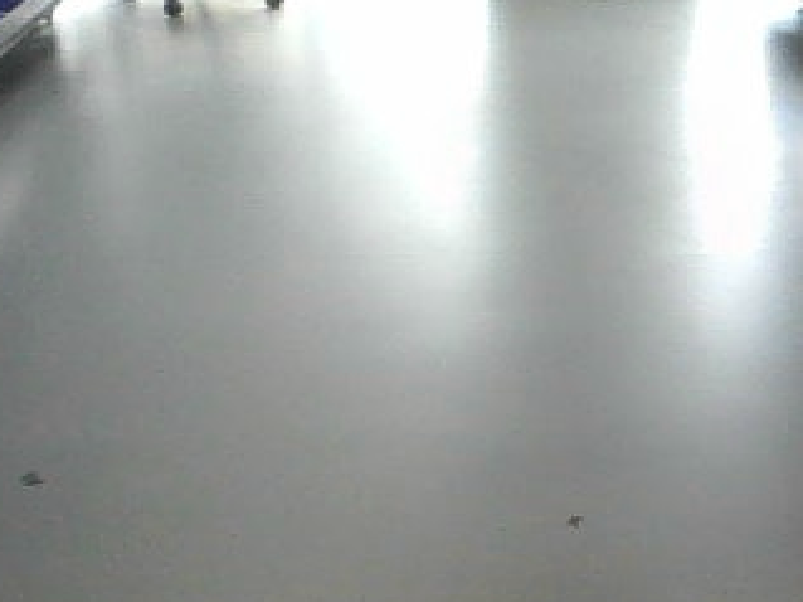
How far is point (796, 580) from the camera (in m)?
1.539
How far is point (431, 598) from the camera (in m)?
1.509
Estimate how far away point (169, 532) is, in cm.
163.0
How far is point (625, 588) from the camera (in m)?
1.532
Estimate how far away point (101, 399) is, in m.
1.989
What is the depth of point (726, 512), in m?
1.665
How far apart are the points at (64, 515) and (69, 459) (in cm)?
17.4
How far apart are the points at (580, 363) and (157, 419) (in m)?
0.681
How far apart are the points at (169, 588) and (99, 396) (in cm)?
55.6
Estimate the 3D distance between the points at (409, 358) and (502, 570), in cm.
58.6
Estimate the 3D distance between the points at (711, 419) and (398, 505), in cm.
51.3
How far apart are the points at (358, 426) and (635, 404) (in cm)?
42.7
